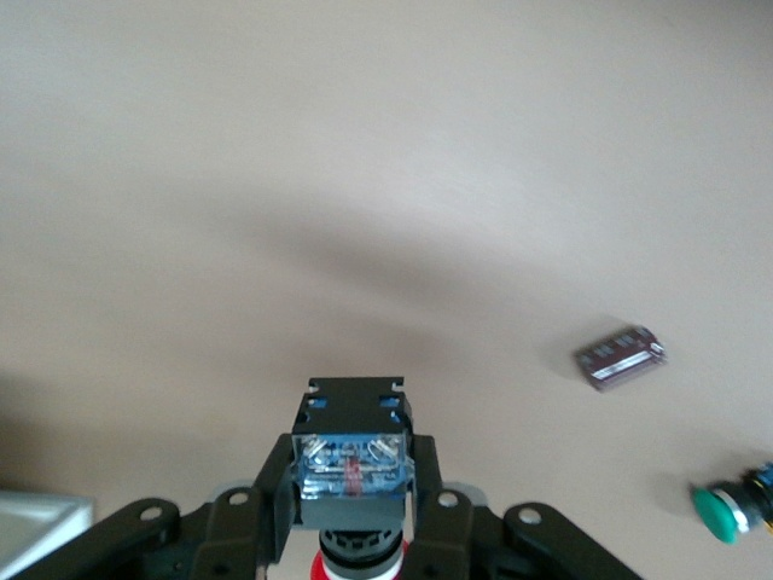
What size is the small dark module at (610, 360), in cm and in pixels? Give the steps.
Actual span ≈ 5.6 cm
Endpoints: (582, 375), (655, 338)
Span in the image = √((655 − 582)² + (375 − 338)²) = 82 px
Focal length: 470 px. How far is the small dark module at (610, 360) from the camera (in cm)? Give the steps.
Distance from the camera = focal length × actual span ÷ span in the image = 470 × 5.6 ÷ 82 = 32.1 cm
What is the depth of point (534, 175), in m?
0.335
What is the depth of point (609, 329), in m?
0.348
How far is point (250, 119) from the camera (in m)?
0.343
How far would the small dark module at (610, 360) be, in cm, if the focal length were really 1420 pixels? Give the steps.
Distance from the camera = focal length × actual span ÷ span in the image = 1420 × 5.6 ÷ 82 = 97.0 cm
